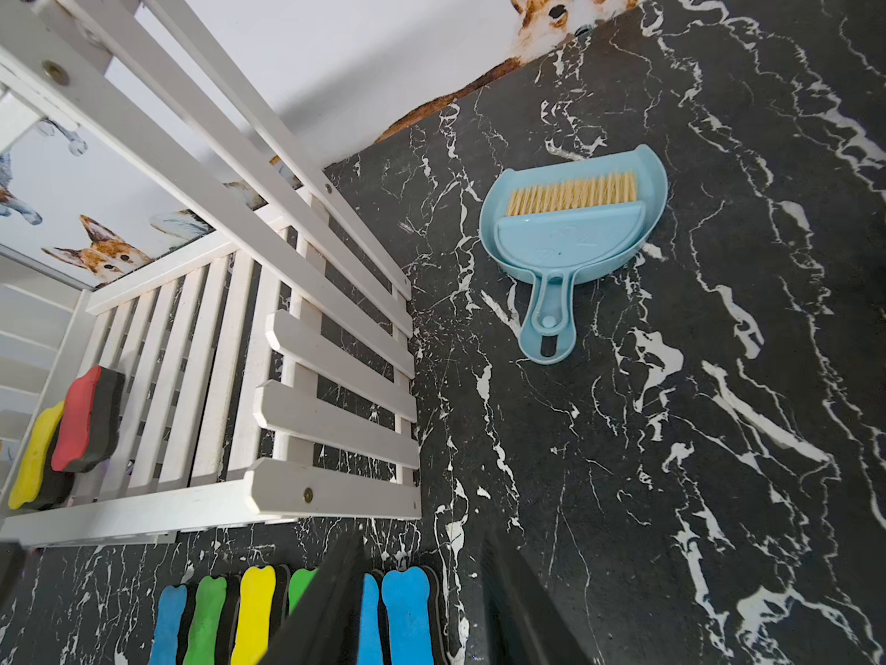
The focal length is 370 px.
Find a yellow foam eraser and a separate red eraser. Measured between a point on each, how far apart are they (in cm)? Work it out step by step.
Yellow foam eraser: pixel (31, 469), depth ≈ 28.0 cm
Separate red eraser: pixel (87, 441), depth ≈ 26.4 cm
Gap across the image ≈ 6.2 cm
Depth gap = 28.0 - 26.4 = 1.6 cm
Distance = sqrt(gap across the image^2 + depth gap^2) = sqrt(6.2^2 + 1.6^2) = 6.4 cm
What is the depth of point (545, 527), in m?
0.25
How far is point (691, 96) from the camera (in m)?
0.33
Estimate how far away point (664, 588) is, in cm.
21.5
